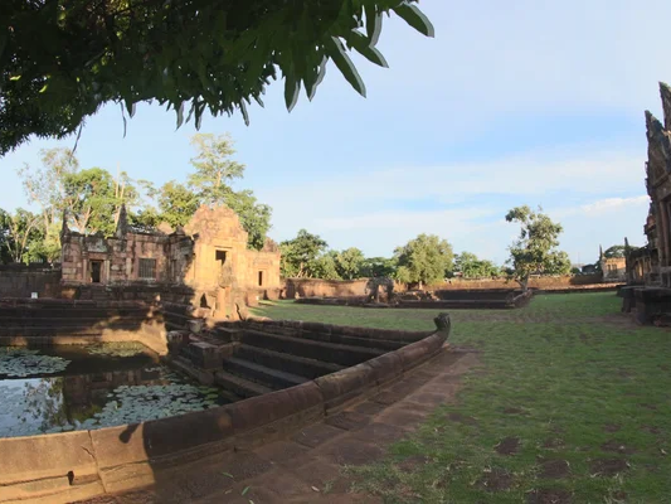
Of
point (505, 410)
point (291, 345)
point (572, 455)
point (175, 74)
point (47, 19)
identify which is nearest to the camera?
point (47, 19)

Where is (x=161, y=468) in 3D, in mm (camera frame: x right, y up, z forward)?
(-1143, -1420, 2663)

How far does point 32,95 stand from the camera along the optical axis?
9.69 feet

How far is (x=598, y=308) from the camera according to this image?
13.8m

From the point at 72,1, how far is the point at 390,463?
318 centimetres

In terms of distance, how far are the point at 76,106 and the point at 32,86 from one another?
5.05 feet

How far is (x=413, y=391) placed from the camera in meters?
4.63

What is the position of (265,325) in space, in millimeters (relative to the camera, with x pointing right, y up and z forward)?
(-1738, -1814, 10002)

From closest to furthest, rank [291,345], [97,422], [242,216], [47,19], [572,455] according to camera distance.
[47,19] < [572,455] < [97,422] < [291,345] < [242,216]

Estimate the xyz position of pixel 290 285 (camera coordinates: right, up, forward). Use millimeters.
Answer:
(-3622, -2667, 32409)

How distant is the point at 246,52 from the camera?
4.95 feet

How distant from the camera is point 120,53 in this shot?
213cm

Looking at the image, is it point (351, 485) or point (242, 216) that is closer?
point (351, 485)

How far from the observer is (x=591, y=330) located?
8.64 meters

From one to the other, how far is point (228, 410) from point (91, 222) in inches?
1589

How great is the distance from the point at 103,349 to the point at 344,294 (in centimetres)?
2400

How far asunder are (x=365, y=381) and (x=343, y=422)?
854mm

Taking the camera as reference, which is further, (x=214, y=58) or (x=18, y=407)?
(x=18, y=407)

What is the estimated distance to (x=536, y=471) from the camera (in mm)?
2573

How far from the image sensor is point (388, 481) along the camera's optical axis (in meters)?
2.52

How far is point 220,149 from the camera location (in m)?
37.7

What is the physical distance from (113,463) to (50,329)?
42.6 ft

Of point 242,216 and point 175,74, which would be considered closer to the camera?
point 175,74
